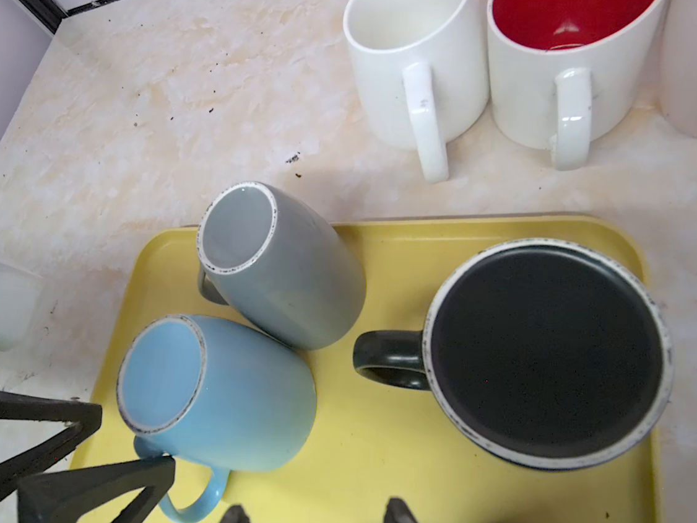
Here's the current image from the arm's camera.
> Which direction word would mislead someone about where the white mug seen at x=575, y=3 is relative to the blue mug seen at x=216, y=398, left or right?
left
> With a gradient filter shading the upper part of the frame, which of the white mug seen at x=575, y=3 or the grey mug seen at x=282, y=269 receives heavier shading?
the white mug
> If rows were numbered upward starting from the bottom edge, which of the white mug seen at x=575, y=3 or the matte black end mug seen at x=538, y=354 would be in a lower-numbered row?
the matte black end mug
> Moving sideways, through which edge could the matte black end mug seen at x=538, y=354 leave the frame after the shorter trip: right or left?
right
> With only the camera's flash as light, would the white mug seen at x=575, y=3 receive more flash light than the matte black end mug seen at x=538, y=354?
no
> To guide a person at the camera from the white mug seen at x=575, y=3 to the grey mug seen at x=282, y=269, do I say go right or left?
left
